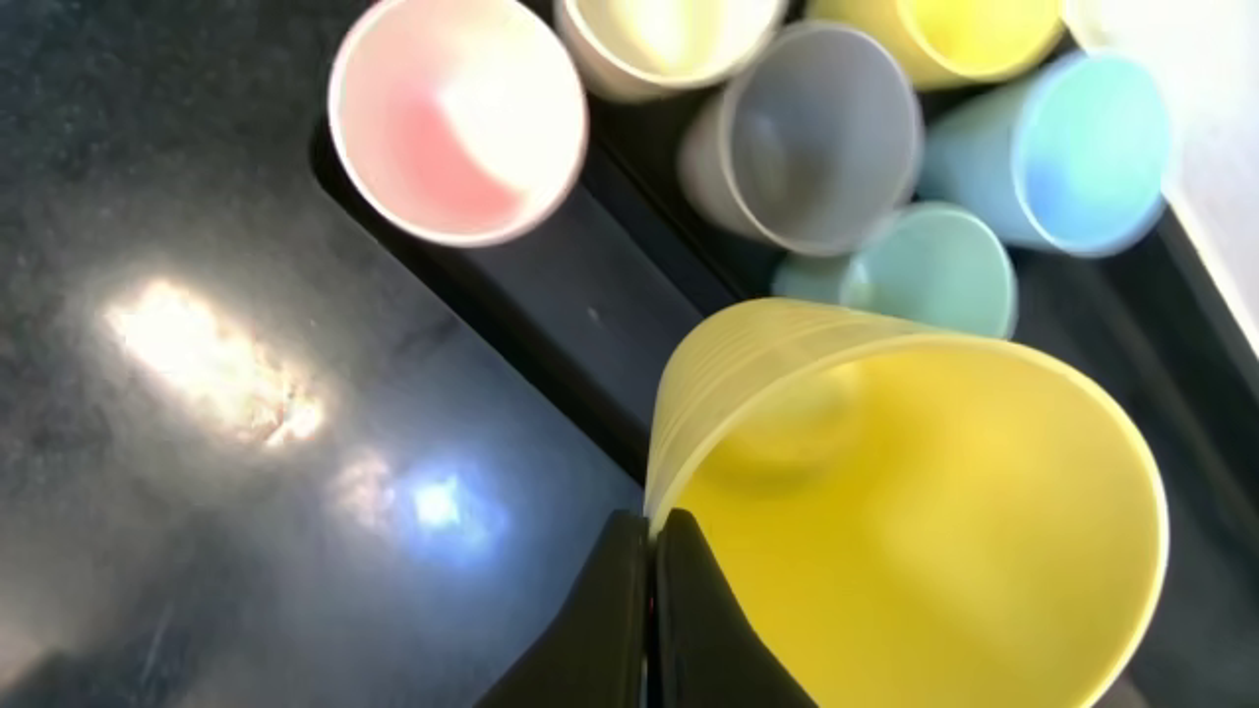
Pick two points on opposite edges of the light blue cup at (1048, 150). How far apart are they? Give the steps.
Real span ≈ 7.1 cm
Opposite edges: (1033, 246), (1064, 57)
Apparent span = √((1064 - 1033)² + (246 - 57)²) = 192 px
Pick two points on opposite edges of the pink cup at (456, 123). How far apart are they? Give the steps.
Real span ≈ 7.5 cm
Opposite edges: (331, 123), (585, 123)
Apparent span = 585 - 331 = 254 px
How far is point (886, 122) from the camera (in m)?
0.231
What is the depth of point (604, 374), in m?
0.304
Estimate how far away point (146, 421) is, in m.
0.263
